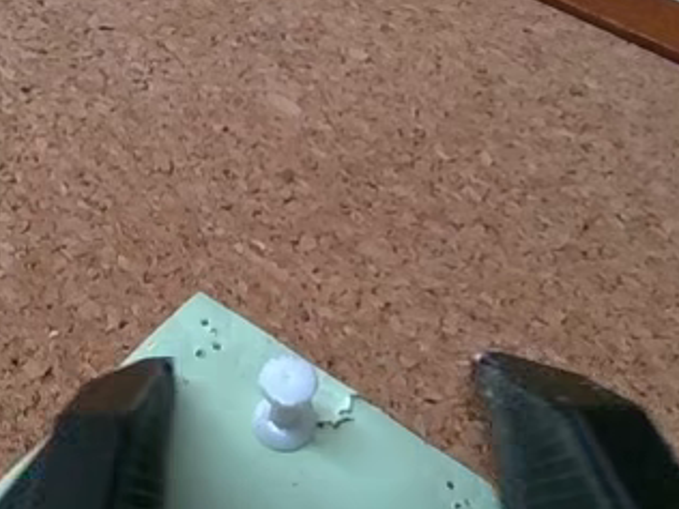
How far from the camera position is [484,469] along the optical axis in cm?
10.5

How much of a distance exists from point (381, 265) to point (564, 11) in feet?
0.270

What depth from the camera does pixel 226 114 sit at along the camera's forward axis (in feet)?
0.456

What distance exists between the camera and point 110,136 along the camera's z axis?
131mm

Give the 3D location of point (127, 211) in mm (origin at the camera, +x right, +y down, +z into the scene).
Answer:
(-31, -6, 122)

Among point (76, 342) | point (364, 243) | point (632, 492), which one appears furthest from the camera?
point (364, 243)

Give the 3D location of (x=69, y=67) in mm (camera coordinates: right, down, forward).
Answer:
(-46, -32, 140)

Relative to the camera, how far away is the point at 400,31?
16.3 centimetres

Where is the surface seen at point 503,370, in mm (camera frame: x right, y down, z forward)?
(20, 15, 106)

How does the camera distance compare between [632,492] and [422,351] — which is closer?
[632,492]

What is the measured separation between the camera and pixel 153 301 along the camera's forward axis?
0.112m

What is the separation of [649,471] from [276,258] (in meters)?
0.059

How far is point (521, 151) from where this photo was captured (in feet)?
0.479

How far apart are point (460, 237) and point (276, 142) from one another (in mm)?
33

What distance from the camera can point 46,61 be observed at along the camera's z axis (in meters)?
0.140

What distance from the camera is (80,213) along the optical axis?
12.0cm

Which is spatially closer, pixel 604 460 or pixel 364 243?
pixel 604 460

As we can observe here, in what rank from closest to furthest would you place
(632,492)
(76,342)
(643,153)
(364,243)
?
(632,492) → (76,342) → (364,243) → (643,153)

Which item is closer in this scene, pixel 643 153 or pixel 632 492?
pixel 632 492

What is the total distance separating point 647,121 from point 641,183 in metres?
0.017

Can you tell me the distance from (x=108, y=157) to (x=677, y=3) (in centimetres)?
12.1

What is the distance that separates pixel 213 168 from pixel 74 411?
5.4 cm

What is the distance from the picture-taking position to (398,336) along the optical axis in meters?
0.116
